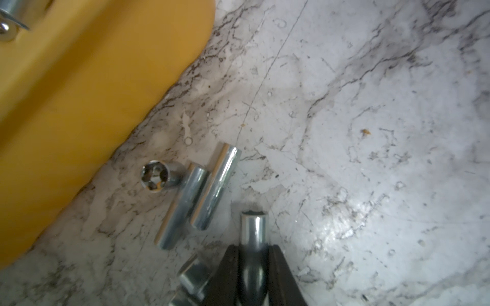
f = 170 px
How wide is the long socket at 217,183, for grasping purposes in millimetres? 10 millimetres
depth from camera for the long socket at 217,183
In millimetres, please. 94 millimetres
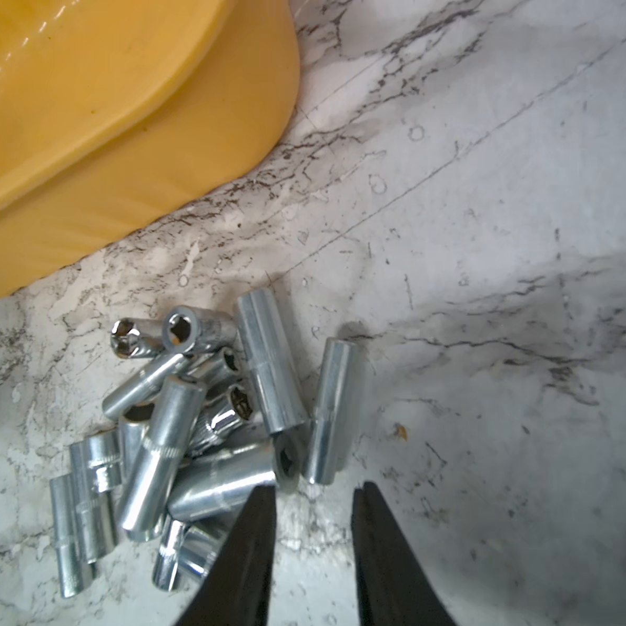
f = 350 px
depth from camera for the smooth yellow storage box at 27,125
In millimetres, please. 205 millimetres
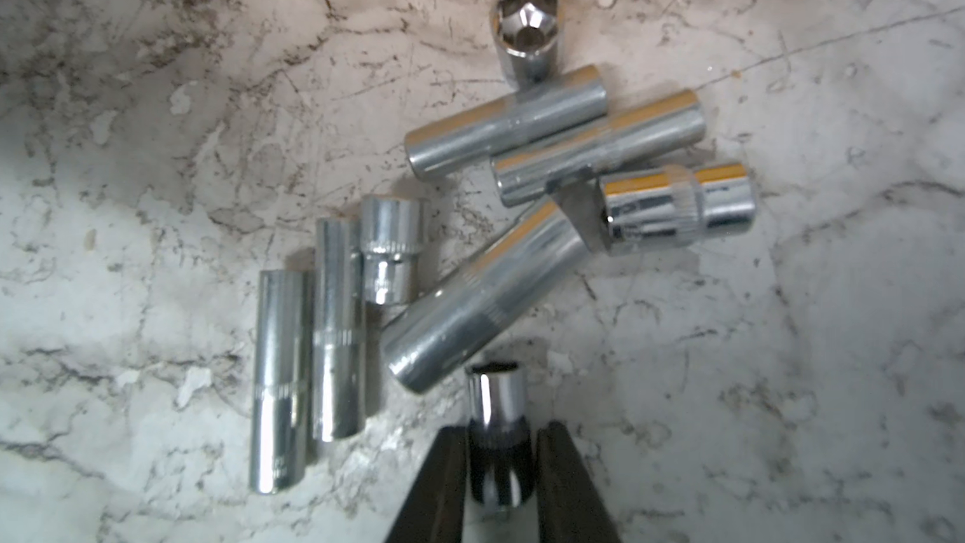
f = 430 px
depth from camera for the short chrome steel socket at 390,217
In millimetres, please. 97 millimetres
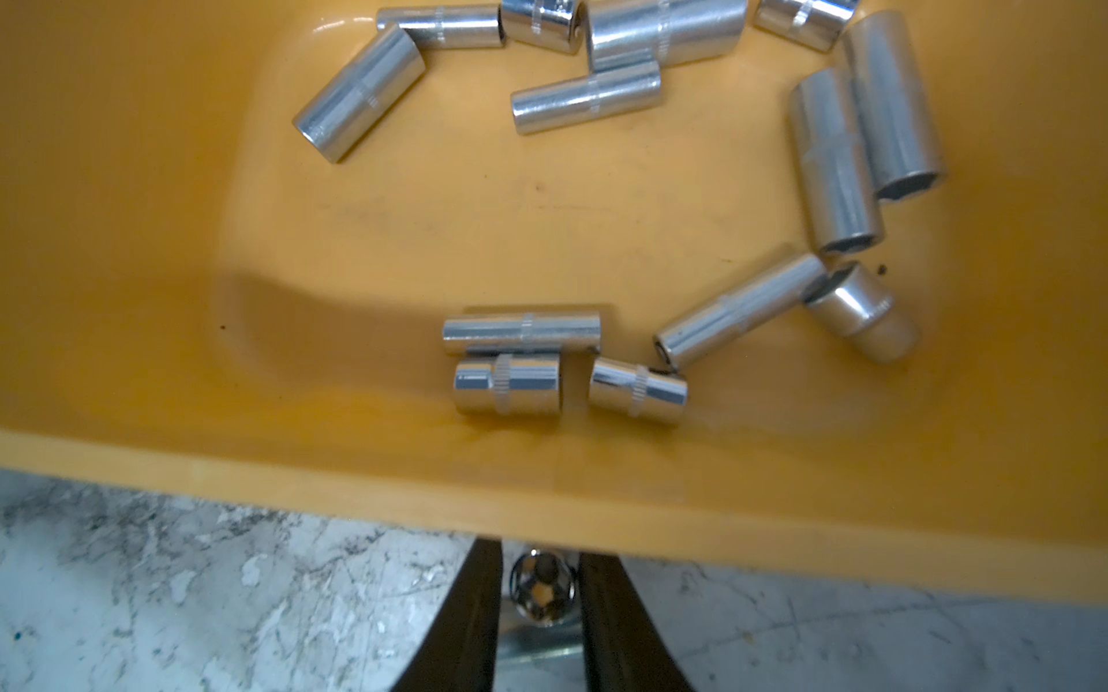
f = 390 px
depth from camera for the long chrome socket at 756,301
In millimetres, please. 105 millimetres
